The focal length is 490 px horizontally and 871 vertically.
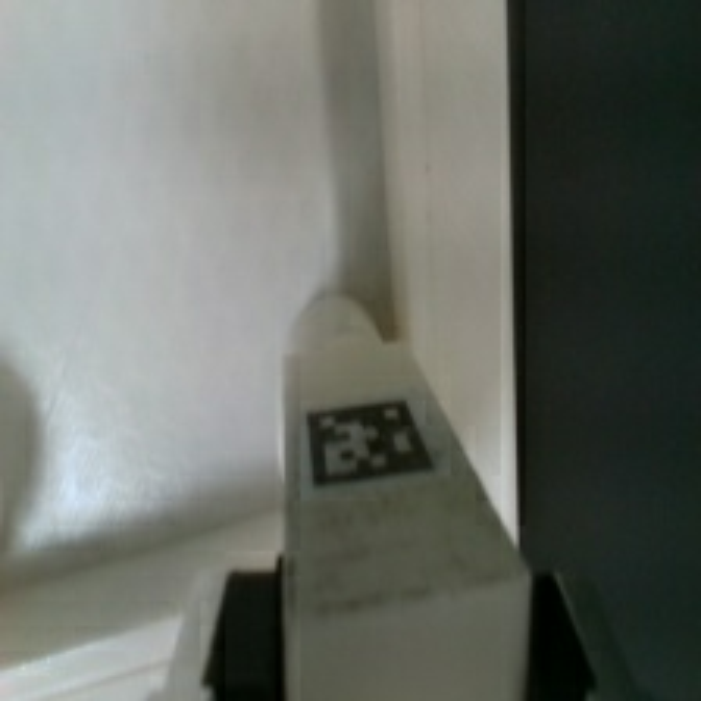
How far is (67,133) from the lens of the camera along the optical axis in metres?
0.13

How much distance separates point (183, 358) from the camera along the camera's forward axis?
14.3 centimetres

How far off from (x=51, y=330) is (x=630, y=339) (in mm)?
176

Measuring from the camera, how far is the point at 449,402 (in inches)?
5.02

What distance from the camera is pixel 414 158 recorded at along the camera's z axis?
0.12 m

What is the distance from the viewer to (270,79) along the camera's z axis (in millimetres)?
136

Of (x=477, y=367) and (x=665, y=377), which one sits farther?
(x=665, y=377)

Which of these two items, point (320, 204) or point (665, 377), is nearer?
point (320, 204)

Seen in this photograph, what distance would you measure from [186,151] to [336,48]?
1.74 inches

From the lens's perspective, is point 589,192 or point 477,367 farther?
point 589,192

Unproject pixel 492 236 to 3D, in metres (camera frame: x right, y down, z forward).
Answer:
(0.034, -0.015, 0.122)

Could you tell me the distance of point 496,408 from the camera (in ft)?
0.42

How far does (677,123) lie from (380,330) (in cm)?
10.0

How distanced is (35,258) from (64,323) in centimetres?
1.2

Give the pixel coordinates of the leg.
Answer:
(377, 470)

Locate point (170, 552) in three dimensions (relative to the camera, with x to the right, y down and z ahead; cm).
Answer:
(-5.5, 3.5, 14.7)

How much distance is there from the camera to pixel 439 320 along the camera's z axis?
0.12 meters

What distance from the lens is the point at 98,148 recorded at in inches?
5.23
